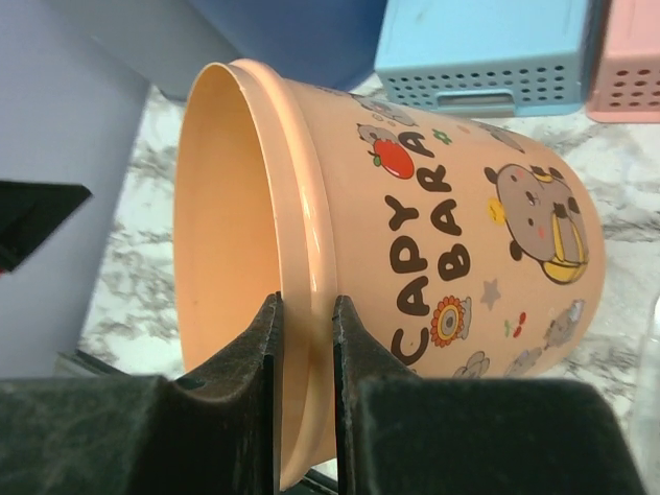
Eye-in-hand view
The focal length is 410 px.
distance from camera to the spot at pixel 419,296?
6.7 in
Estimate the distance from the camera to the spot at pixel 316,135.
6.1 in
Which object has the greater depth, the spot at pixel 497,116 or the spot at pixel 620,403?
The spot at pixel 497,116
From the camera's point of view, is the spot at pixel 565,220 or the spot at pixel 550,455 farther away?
The spot at pixel 565,220
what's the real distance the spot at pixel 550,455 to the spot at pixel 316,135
5.5 in
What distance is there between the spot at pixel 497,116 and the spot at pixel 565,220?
9.7 in
